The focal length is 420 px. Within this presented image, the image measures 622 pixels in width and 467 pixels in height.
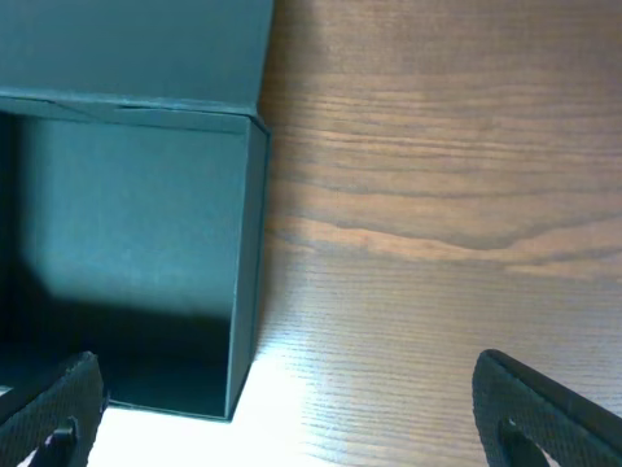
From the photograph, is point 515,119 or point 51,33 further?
point 515,119

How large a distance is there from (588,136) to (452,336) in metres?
0.169

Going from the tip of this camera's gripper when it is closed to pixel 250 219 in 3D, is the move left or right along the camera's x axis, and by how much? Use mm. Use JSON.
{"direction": "left", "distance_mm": 31}

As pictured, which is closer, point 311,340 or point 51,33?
point 51,33

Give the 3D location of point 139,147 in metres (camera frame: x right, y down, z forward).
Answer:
(-0.129, -0.065, 0.306)

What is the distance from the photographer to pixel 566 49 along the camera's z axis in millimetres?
296

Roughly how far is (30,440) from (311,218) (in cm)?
25.1

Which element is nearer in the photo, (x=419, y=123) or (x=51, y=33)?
(x=51, y=33)

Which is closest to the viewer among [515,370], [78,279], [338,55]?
[515,370]

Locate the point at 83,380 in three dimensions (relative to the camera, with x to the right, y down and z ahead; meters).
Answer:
(-0.049, 0.032, 0.087)

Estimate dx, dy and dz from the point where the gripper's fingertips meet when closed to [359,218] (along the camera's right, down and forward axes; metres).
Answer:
(0.042, -0.045, 0.217)

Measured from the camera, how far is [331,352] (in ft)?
1.062

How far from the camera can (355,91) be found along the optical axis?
301mm

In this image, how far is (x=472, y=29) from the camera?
0.295 m

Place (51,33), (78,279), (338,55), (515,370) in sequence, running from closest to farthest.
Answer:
(515,370) → (51,33) → (338,55) → (78,279)

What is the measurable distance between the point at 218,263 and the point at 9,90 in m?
0.170

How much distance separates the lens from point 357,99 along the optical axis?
0.989 feet

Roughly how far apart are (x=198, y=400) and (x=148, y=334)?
0.088 m

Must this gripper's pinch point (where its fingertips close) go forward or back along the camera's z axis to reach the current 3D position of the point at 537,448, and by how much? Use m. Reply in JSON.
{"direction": "back", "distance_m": 0.022}

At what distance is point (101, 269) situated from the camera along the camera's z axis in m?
0.317

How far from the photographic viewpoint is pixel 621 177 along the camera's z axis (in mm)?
306

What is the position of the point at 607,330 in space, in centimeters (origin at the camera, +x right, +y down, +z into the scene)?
(21.4, 7.0, 31.8)

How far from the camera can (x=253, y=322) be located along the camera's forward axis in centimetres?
31.3

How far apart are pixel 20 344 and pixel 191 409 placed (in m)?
0.169

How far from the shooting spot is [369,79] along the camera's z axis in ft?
0.983

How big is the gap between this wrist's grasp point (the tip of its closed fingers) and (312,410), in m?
0.257
